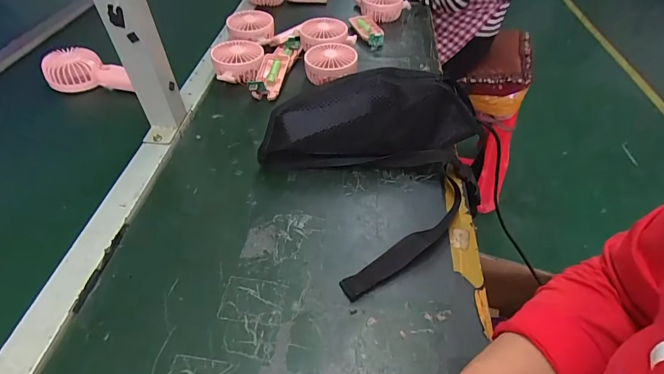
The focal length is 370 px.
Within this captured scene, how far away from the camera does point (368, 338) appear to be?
336 millimetres

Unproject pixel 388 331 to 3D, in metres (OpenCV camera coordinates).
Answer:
(0.053, 0.134, 0.339)

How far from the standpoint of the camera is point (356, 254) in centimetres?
39.7

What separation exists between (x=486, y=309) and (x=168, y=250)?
1.107 ft

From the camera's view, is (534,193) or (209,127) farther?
(534,193)

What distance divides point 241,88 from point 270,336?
39.3 cm

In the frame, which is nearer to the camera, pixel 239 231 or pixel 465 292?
pixel 465 292

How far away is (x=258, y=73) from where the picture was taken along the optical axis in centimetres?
60.3

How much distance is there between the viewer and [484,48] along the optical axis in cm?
96.9

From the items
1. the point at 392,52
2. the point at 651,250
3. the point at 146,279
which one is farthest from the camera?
the point at 392,52

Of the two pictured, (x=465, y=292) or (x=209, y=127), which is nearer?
(x=465, y=292)

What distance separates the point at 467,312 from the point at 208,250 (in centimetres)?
27.6

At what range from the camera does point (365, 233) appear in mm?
416

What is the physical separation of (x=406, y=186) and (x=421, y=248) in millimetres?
101

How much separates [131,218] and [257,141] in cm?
18.8

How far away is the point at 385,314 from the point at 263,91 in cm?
38.5

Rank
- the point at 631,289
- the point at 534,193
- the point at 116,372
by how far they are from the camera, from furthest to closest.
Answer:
the point at 534,193
the point at 116,372
the point at 631,289

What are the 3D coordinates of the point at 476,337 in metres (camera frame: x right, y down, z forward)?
(0.133, 0.137, 0.334)

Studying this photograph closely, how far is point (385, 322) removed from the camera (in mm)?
345

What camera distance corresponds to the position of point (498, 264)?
2.654 feet

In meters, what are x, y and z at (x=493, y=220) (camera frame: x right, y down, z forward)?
(0.552, 0.115, 1.244)

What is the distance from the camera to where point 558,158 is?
1544 mm

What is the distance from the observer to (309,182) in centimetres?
46.9
